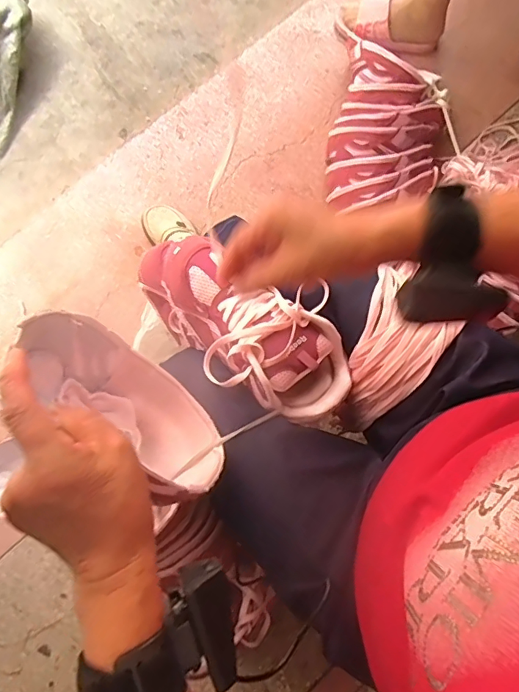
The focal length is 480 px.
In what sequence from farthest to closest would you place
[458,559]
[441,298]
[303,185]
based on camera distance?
[303,185] → [441,298] → [458,559]

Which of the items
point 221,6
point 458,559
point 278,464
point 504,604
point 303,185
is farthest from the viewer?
point 221,6

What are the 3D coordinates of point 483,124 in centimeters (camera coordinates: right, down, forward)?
(53.4, -53.0, 114.9)

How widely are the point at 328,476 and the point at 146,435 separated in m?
0.190

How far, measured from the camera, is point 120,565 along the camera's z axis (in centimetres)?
25.8

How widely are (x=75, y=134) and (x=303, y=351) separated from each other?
37.86 inches

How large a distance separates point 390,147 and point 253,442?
712mm

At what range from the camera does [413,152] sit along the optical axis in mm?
950

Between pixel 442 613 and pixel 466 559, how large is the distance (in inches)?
1.10

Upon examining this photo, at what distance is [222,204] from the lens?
3.423 feet

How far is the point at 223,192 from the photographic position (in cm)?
104.2

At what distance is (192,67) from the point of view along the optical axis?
119.8 centimetres

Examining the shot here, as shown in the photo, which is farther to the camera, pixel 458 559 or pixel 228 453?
pixel 228 453

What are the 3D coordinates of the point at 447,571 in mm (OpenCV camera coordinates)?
(97, 116, 247)

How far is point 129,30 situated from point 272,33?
387 mm

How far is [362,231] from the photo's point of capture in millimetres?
325

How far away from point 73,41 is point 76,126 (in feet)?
0.998

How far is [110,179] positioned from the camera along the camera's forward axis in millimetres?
1073

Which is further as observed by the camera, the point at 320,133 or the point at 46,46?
the point at 46,46

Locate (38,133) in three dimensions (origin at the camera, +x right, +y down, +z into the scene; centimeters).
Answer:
(-54.3, -52.2, 118.0)

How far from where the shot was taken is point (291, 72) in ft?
3.750

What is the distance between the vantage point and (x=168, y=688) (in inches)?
9.96

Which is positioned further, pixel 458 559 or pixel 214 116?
pixel 214 116
